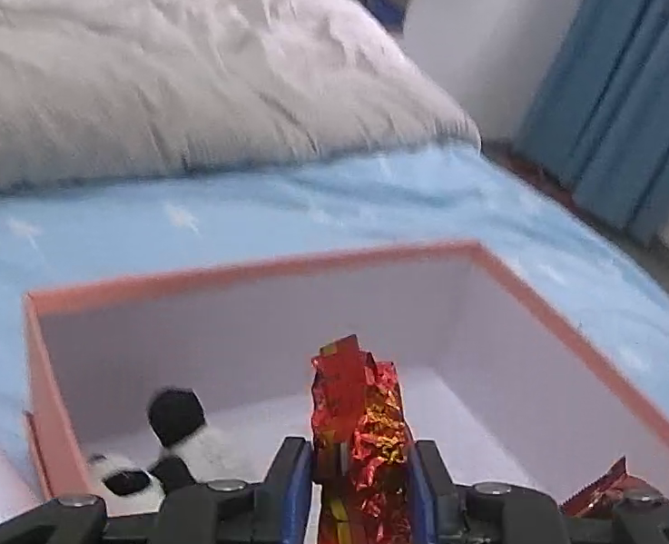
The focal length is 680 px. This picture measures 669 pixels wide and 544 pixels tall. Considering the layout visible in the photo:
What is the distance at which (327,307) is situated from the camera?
425 millimetres

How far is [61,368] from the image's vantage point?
1.091 feet

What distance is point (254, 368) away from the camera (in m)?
0.424

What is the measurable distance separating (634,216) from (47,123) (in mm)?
2109

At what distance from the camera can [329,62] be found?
92.3 centimetres

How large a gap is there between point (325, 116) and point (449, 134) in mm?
255

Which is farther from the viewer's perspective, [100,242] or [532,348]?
[100,242]

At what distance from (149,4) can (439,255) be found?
589mm

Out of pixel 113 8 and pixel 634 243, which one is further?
pixel 634 243

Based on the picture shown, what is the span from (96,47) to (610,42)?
79.05 inches

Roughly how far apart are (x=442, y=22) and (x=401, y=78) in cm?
106.5

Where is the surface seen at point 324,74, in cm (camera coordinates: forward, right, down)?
(87.4, -1.4, -26.1)

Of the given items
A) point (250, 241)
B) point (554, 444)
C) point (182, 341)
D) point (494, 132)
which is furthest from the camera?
point (494, 132)

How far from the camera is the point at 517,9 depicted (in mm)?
2024

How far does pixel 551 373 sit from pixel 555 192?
81.88 inches

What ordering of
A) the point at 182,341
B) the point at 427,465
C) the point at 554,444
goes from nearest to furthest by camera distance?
the point at 427,465 → the point at 182,341 → the point at 554,444

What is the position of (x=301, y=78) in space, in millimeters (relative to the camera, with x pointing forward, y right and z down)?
(819, -41, -239)

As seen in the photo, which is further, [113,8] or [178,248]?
[113,8]

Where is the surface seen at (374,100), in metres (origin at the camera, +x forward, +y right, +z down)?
(0.861, 0.050, -0.222)

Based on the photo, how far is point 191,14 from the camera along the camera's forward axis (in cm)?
86.3

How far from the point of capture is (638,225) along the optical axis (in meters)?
2.209

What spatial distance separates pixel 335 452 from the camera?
0.470ft

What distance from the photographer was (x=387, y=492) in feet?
0.455
